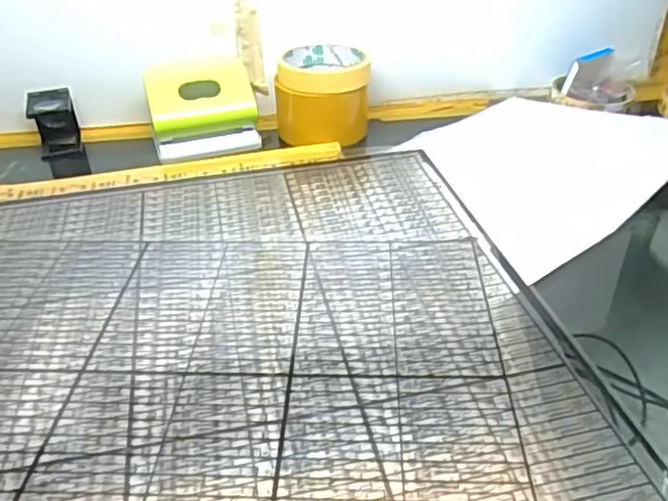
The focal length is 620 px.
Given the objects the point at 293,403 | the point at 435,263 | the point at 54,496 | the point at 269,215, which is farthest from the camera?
the point at 269,215

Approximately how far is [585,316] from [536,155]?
49.0 centimetres

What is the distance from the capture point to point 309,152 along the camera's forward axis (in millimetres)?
594

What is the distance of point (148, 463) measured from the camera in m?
0.31

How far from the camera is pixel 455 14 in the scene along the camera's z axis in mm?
684

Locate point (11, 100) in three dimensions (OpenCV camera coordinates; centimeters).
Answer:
(-32.7, -15.2, 63.2)

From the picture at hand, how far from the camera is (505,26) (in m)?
0.69

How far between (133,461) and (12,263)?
0.741 ft

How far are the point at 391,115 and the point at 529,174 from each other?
18.8 cm

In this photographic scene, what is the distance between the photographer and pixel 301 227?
19.25 inches

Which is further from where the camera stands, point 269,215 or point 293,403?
point 269,215

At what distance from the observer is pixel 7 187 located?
55.1 centimetres

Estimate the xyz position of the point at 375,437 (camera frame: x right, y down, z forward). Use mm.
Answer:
(21, 97, 321)

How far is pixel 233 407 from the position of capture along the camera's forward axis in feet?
1.11

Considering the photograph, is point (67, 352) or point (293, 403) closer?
point (293, 403)

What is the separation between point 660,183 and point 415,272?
0.785 ft

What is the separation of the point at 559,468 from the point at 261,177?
0.35 m

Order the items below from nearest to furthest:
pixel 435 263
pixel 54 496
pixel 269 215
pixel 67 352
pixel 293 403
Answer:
1. pixel 54 496
2. pixel 293 403
3. pixel 67 352
4. pixel 435 263
5. pixel 269 215

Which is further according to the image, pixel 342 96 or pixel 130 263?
pixel 342 96

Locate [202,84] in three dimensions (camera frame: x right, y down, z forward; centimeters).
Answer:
(-12.7, -16.0, 60.3)

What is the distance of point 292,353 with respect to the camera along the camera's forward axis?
37.4 cm

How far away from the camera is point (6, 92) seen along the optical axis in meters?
0.63
